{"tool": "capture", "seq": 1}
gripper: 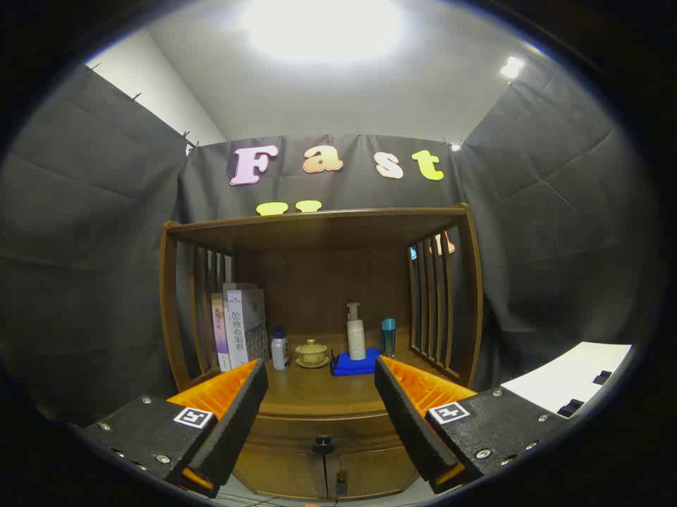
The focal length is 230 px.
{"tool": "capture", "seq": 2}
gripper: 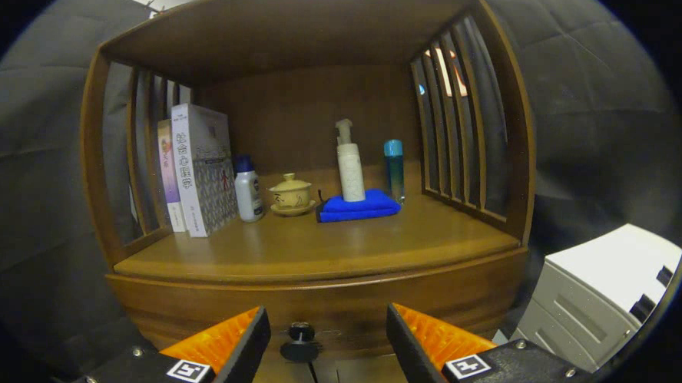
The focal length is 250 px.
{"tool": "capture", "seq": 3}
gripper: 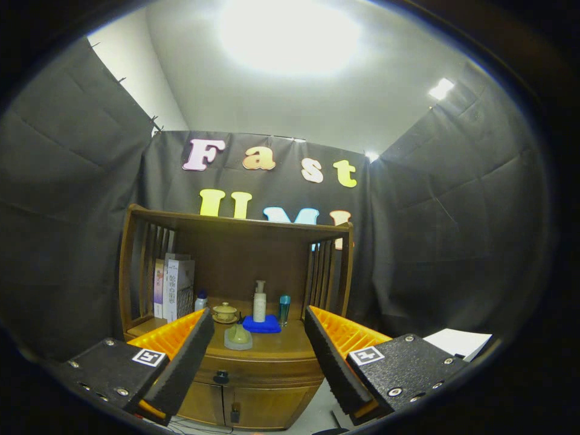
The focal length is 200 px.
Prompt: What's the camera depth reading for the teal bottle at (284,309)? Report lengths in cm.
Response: 60.8cm

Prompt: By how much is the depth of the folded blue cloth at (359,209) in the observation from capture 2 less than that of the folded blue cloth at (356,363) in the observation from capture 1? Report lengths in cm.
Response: 9.9cm

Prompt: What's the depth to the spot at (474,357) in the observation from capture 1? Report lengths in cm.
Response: 30.4cm

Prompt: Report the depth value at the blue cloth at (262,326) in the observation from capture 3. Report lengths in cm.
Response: 53.6cm

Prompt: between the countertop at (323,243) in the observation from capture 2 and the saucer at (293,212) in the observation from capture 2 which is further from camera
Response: The saucer

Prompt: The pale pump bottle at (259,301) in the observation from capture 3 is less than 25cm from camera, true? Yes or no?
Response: No

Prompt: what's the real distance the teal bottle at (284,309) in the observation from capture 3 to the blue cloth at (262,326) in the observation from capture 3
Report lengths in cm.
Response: 10.6cm

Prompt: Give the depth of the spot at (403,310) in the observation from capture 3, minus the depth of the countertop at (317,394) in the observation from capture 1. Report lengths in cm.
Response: 49.7cm

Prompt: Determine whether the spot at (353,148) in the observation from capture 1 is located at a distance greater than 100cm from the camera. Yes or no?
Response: Yes

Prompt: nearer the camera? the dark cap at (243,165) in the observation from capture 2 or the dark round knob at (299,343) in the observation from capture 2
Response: The dark round knob

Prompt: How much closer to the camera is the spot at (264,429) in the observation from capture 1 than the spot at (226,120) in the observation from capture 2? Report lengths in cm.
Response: 22.3cm

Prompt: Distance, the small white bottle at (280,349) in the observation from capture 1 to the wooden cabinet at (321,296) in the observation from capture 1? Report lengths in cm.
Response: 22.2cm

